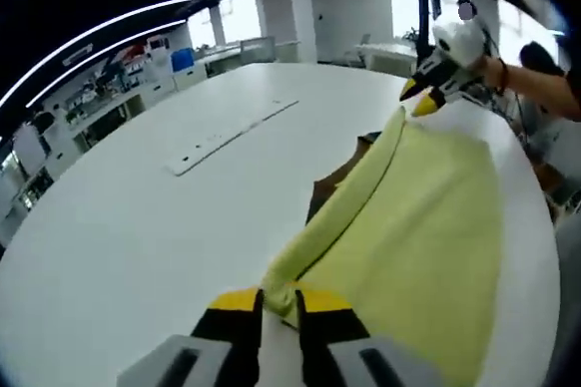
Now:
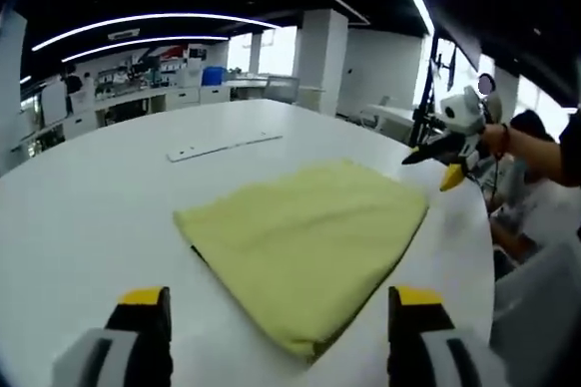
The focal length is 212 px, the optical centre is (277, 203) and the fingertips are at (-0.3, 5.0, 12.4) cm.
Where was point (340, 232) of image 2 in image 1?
[447, 224]
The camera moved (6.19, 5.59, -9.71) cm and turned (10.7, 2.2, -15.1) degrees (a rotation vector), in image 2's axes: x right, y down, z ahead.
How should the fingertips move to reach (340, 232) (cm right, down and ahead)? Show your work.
Same point in image 1: (447, 224)
Lens distortion: too large to triangulate
Depth by eye ≈ 25.0 cm
Right of the camera ≈ 7.8 cm
Down from the camera ≈ 3.6 cm
From the fingertips = (right, down, depth) - fingertips = (7.8, 3.6, 25.0) - (-0.3, 5.0, 12.4) = (8.1, -1.4, 12.6) cm
Between the fingers? no
